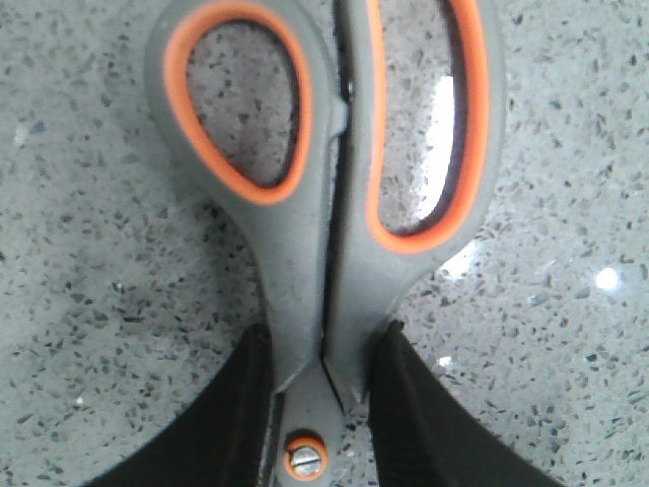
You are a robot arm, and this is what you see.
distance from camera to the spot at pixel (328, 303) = 11.4 cm
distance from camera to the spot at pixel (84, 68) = 11.5 cm
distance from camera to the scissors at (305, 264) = 11.1 cm
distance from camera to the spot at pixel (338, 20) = 11.3 cm
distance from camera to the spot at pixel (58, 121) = 11.7 cm
